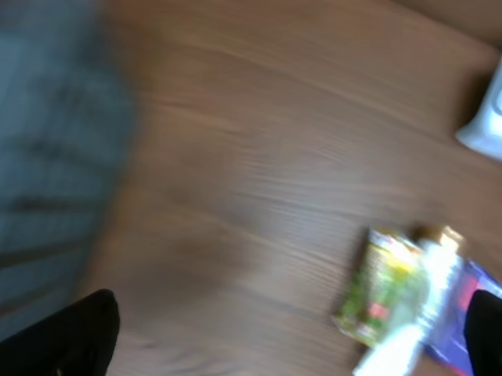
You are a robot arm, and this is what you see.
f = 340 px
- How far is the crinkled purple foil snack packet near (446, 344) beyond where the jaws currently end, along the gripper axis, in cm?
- 20.8 centimetres.
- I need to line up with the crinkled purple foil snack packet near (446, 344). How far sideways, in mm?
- 190 millimetres right.
